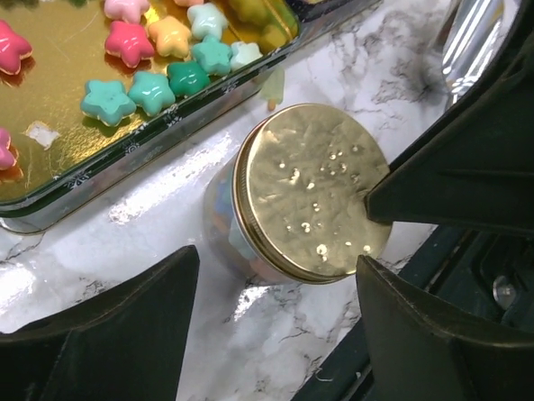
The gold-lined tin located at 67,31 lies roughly 6.4 inches from the fingertips.
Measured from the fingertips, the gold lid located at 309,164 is 1.9 inches away.
